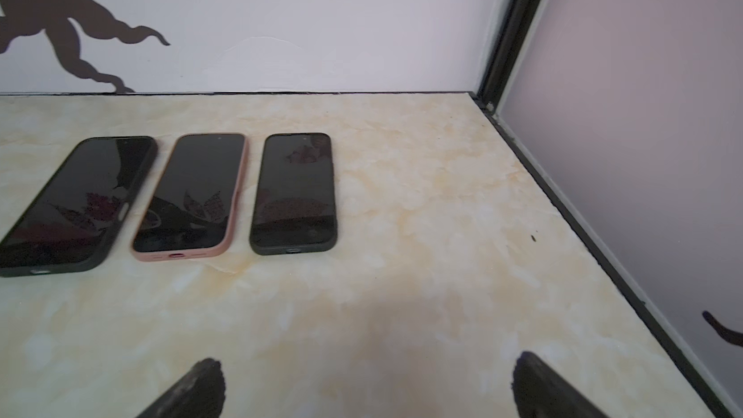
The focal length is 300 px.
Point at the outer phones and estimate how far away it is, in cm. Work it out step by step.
Pixel: (76, 205)
Endpoints: (33, 275), (142, 136)
Apparent span = √((142 - 33)² + (275 - 136)²) = 177 px
True span ≈ 15.0 cm
Depth = focal length × true span / apparent span = 300 × 15.0 / 177 = 25.4 cm
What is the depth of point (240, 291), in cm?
22.6
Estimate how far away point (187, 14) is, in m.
0.39
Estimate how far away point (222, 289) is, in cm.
22.5
